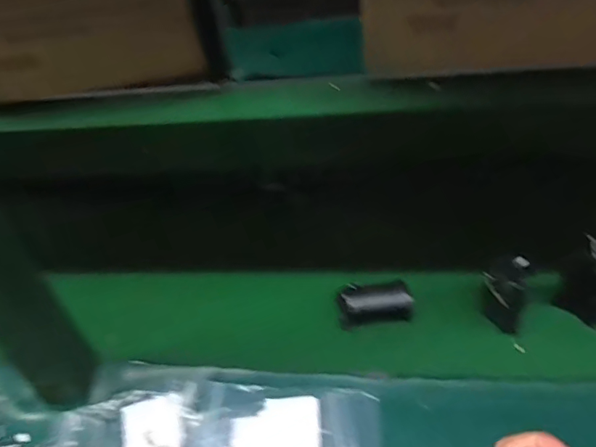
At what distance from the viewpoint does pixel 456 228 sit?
752 mm

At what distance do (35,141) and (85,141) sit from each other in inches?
2.74

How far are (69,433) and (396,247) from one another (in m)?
0.543

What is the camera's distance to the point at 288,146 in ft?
2.770

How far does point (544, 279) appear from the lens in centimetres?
47.1

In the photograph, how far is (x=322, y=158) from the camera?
0.838m

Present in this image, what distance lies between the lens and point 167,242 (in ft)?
2.450

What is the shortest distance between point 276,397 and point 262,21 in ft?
3.774

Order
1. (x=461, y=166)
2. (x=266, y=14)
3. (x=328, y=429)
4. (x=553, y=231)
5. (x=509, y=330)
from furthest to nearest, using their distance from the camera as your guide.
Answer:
(x=266, y=14), (x=461, y=166), (x=553, y=231), (x=509, y=330), (x=328, y=429)

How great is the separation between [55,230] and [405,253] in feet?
1.741

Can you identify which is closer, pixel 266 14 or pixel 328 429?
pixel 328 429

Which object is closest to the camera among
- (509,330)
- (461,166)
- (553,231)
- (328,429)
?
(328,429)

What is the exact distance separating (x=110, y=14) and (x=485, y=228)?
0.715 metres

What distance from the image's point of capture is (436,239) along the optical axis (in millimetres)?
767

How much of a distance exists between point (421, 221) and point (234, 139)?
13.74 inches

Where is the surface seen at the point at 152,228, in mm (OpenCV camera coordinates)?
(-229, 7, 739)

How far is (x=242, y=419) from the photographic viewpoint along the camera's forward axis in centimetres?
40.4

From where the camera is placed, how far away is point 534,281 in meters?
0.473

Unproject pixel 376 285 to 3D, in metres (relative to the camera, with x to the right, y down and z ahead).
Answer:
(0.080, 0.063, 0.477)

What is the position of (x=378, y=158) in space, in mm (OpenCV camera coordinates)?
(140, -113, 816)

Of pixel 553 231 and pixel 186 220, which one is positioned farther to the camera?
pixel 186 220

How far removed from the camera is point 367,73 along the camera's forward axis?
3.019ft

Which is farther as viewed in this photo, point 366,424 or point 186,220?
point 186,220
